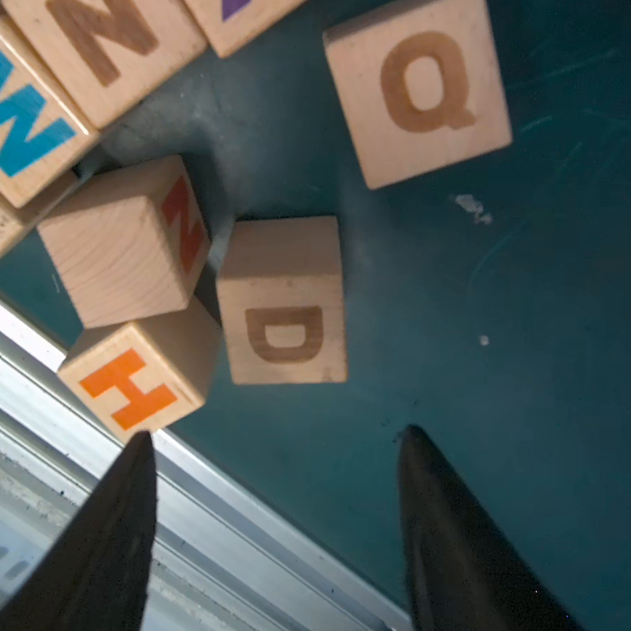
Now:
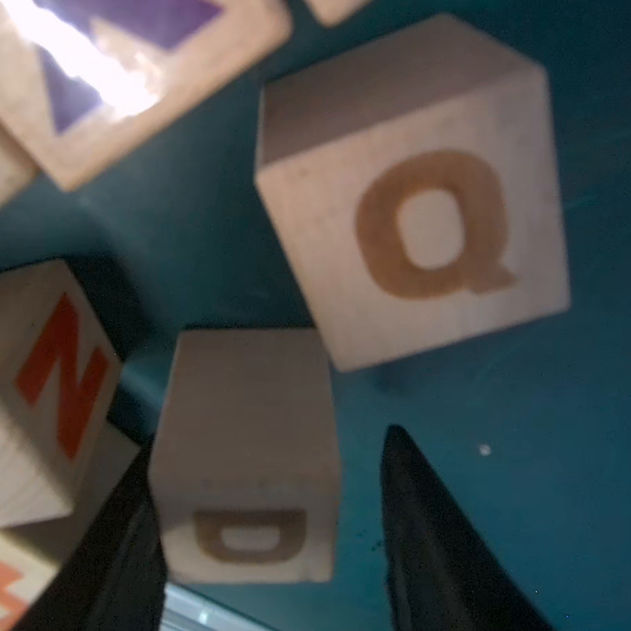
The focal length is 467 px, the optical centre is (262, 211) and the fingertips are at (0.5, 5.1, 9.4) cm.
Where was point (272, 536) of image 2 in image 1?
[300, 334]
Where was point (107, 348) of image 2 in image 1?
[202, 226]
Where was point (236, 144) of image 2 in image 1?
[303, 67]
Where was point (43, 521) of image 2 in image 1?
[166, 314]
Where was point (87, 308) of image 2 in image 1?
[192, 193]
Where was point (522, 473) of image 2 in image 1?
[515, 361]
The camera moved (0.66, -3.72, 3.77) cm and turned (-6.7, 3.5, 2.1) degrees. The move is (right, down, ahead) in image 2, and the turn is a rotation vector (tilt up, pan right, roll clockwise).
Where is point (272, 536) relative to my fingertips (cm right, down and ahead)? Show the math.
Match in image 1: (300, 334)
Lens distortion: small
Without the rotation = (300, 334) rotated by (6.7, -3.5, -2.1) degrees = (274, 276)
Disparity in y = 276 - 536 = -260 px
Pixels from centre = 276 - 211 = 65 px
Depth = (focal length × move down - pixels from centre × move ahead) / disparity = (467 × (-3.72) - 65 × 3.77) / (-260) = (-1737.24 - 245.05) / (-260) = -1982.29 / (-260) = 7.6 cm
Right of the camera ≈ 0.2 cm
Down from the camera ≈ 4.9 cm
From the fingertips = (right, down, depth) - fingertips = (0.2, 4.9, 7.6) - (0.5, 5.1, 9.4) = (-0.3, -0.2, -1.8) cm
Between the fingers? yes
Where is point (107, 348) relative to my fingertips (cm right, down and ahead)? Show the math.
Match in image 1: (202, 226)
Lens distortion: small
Without the rotation = (202, 226) rotated by (6.7, -3.5, -2.1) degrees = (172, 174)
Disparity in y = 174 - 348 = -174 px
Pixels from centre = 174 - 211 = -37 px
Depth = (focal length × move down - pixels from centre × move ahead) / disparity = (467 × (-3.72) - (-37) × 3.77) / (-174) = (-1737.24 - (-139.49)) / (-174) = -1597.75 / (-174) = 9.2 cm
Right of the camera ≈ -3.1 cm
Down from the camera ≈ 2.5 cm
From the fingertips = (right, down, depth) - fingertips = (-3.1, 2.5, 9.2) - (0.5, 5.1, 9.4) = (-3.6, -2.6, -0.2) cm
Between the fingers? no
